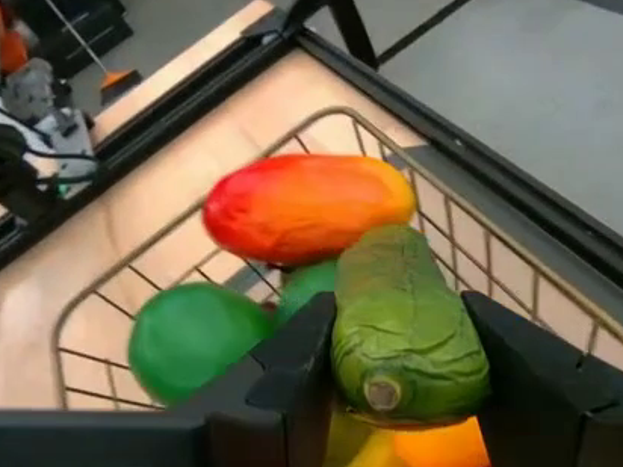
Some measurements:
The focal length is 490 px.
- distance the red-orange mango at (309, 204) to the point at (533, 109): 148 cm
- distance the point at (316, 306) to the point at (558, 53): 181 cm
- distance the point at (40, 392) to the point at (177, 50): 269 cm
- distance the point at (23, 115) to the point at (148, 105): 225 cm
- nearer item, the point at (40, 392) vs the red-orange mango at (309, 204): the red-orange mango at (309, 204)
